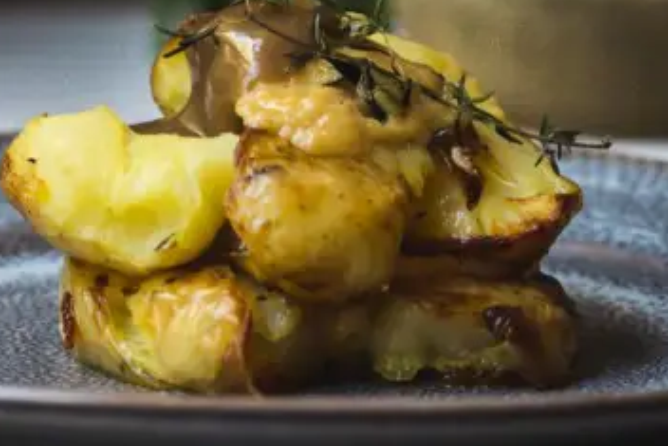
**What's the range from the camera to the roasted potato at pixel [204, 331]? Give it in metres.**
0.626

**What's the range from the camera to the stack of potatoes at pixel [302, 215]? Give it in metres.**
0.624

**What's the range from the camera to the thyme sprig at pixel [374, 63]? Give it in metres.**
0.673

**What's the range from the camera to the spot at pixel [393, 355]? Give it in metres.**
0.642

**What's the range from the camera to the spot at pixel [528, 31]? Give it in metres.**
0.927

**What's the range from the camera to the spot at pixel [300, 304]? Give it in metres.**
0.633

